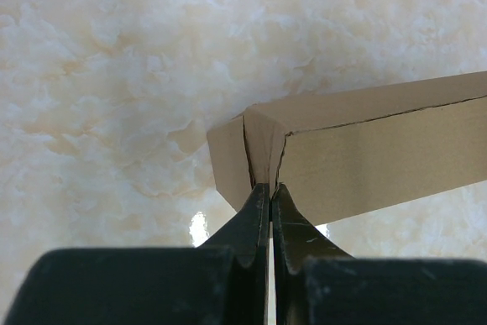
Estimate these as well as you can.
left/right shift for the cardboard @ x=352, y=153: Right by 4.2 cm.
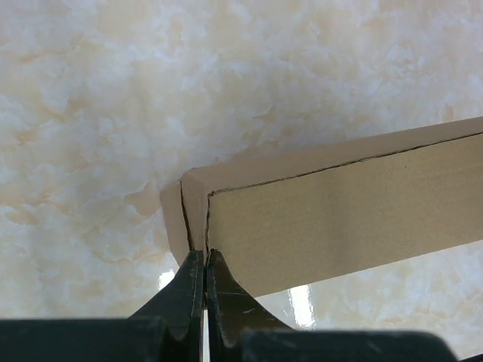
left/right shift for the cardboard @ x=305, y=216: Right by 4.7 cm.
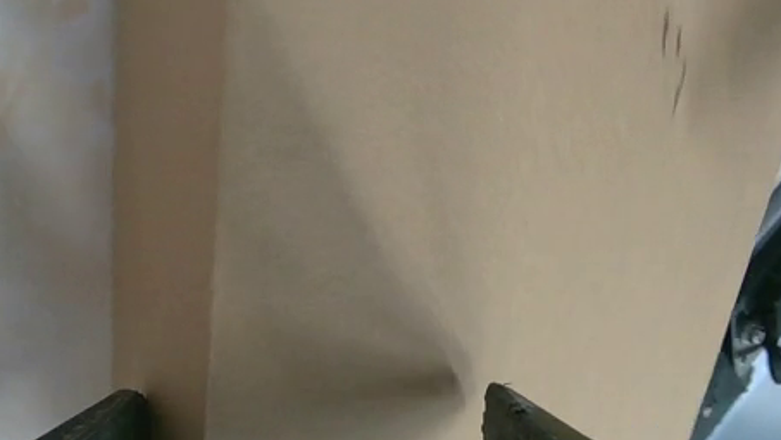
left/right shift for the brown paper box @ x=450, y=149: Right by 2.7 cm.
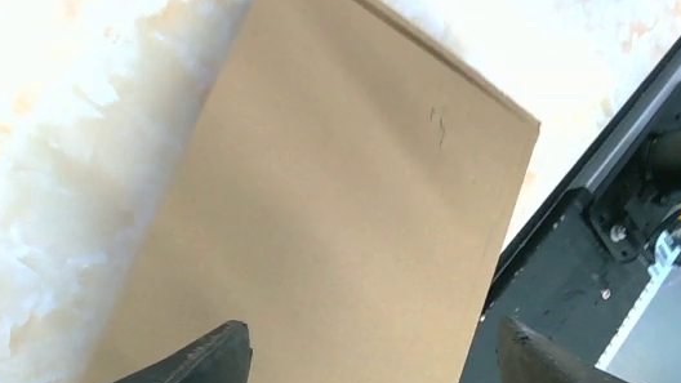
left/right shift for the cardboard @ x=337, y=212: Left by 1.7 cm.
